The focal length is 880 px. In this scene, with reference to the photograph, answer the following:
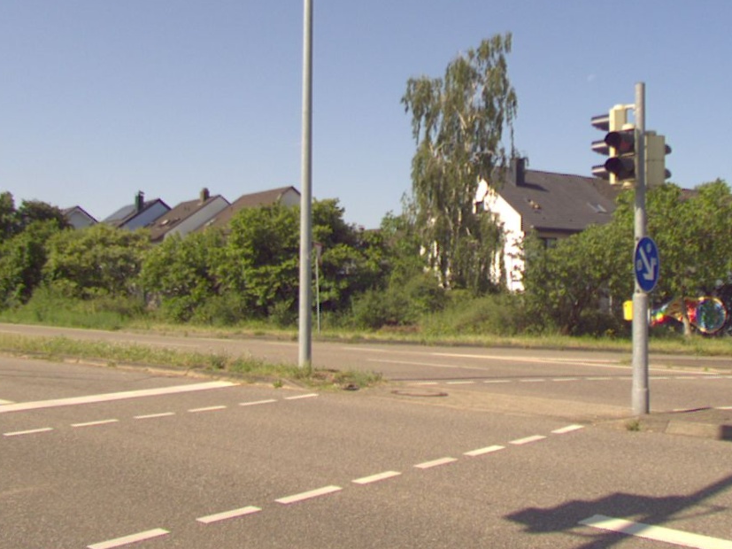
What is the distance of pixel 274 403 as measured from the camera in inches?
408

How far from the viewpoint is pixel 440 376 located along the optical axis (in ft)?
48.0

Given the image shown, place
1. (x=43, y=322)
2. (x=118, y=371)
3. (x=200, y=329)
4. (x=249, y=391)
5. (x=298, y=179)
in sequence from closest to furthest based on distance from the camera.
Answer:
1. (x=249, y=391)
2. (x=298, y=179)
3. (x=118, y=371)
4. (x=200, y=329)
5. (x=43, y=322)

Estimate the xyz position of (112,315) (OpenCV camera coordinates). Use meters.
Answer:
(-9.89, 1.55, 34.60)

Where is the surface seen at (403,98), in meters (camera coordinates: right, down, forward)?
(1.70, -7.74, 39.98)

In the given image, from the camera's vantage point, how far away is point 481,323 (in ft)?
101

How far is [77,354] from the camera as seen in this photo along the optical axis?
15912 millimetres

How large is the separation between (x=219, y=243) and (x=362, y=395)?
27.5 metres

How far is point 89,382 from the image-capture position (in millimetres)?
12518

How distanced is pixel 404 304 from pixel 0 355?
1846cm

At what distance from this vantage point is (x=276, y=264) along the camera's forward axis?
34.0 metres

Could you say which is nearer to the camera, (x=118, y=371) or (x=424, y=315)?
(x=118, y=371)

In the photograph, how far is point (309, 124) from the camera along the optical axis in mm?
12852

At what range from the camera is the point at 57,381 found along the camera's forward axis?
41.3ft

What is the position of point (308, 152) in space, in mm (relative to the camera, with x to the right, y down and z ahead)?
(-833, -1719, 12851)

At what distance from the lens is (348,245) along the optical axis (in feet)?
120

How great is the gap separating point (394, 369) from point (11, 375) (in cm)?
647

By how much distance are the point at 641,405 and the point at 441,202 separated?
93.7 feet

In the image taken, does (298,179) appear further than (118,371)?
No

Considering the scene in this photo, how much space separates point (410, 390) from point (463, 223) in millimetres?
27993

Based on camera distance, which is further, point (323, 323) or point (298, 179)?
point (323, 323)

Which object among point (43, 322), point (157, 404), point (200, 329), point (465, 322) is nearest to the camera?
point (157, 404)

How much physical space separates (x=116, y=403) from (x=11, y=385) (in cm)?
279
